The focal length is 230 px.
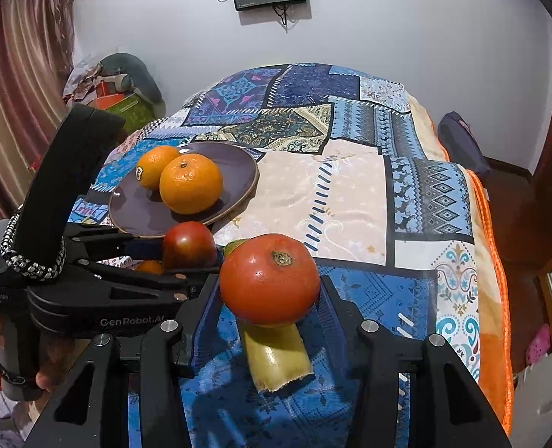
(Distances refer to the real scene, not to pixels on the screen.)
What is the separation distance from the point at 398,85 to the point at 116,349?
0.689 meters

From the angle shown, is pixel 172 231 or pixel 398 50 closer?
pixel 172 231

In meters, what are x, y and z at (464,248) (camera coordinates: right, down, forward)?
(0.160, 0.020, 0.151)

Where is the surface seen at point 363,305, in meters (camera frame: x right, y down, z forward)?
(0.062, 0.057, 0.151)

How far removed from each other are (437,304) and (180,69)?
1753 mm

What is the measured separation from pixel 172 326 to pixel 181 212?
0.555 feet

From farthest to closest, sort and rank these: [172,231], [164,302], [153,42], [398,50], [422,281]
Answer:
[153,42]
[398,50]
[172,231]
[422,281]
[164,302]

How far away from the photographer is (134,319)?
8.7 centimetres

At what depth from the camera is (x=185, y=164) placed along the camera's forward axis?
218mm

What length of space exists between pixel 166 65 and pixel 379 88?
148.6cm

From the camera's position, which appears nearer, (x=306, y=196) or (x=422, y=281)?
(x=422, y=281)

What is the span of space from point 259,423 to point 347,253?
0.142 meters

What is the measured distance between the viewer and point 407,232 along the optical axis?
0.582ft

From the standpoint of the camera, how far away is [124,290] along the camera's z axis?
0.092 metres

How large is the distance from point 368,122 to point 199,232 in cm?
38.8

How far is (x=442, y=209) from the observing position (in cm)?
17.3

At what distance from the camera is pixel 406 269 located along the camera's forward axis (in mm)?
161

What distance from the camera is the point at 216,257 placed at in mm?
188

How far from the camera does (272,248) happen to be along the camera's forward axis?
0.103 meters

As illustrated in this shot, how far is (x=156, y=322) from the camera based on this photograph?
0.314 feet

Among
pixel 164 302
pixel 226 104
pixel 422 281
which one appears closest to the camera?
pixel 164 302

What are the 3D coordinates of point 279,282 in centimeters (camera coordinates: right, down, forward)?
(0.1, 2.4, 9.4)

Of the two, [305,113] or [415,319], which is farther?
[305,113]
